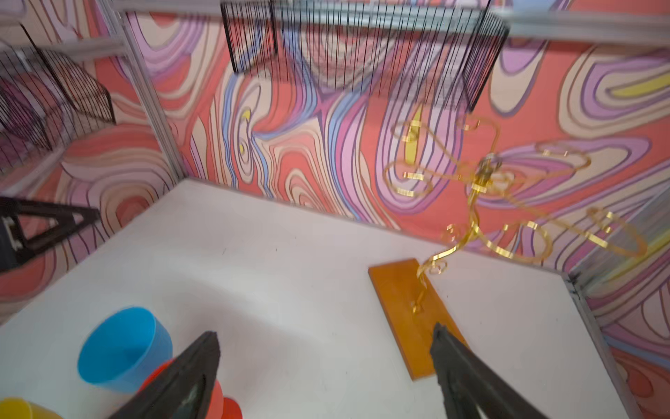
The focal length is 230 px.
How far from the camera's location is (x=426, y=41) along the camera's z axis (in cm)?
43.1

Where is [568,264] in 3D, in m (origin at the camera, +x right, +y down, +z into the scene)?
(0.610, 0.127, 0.576)

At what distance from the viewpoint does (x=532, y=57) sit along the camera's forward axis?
399 millimetres

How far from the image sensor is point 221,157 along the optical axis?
2.494 ft

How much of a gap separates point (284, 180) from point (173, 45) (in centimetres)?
41.9

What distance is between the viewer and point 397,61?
0.467m

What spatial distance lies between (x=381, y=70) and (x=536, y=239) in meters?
0.532

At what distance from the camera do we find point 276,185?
29.65 inches

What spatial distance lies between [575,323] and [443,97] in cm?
51.0

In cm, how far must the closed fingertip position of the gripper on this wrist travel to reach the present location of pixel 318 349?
39.6

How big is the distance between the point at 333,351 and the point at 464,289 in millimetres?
327

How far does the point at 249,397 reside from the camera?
38.5cm

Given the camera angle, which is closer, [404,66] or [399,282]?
[404,66]

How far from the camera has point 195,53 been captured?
1.928 feet

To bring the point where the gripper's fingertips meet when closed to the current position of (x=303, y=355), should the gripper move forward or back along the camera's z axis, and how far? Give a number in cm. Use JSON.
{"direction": "forward", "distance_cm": 33.6}

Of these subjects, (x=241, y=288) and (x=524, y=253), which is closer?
(x=241, y=288)

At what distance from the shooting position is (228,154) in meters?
0.746

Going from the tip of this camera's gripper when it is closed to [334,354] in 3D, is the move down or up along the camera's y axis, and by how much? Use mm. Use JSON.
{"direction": "down", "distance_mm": 201}

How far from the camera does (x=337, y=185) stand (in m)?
0.681

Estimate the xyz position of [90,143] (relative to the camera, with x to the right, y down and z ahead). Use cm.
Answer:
(-58.2, -15.6, 59.2)

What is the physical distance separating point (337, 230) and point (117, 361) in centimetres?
48.6

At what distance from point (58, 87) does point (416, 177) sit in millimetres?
821

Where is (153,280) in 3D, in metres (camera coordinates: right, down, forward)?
(-0.383, 0.153, 0.536)

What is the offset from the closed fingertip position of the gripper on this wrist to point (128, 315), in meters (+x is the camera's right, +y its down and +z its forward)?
(-0.264, 0.086, 0.228)

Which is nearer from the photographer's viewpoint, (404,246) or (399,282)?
(399,282)
